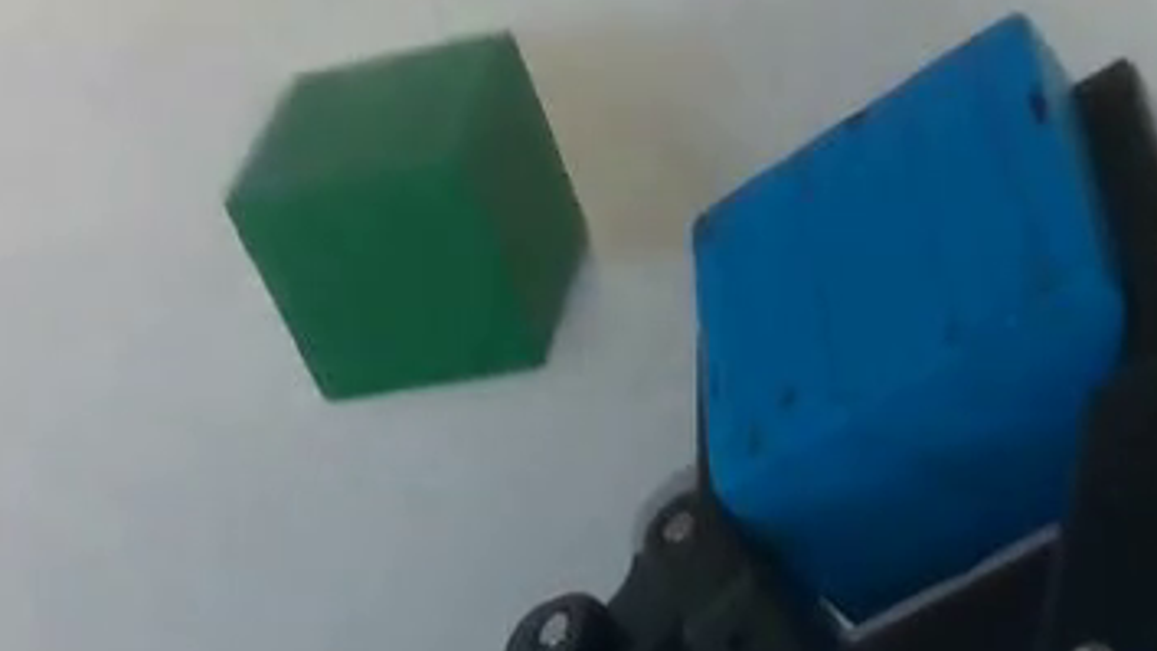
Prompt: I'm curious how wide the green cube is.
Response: 6.9 centimetres

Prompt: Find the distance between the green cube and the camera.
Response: 37.1 centimetres

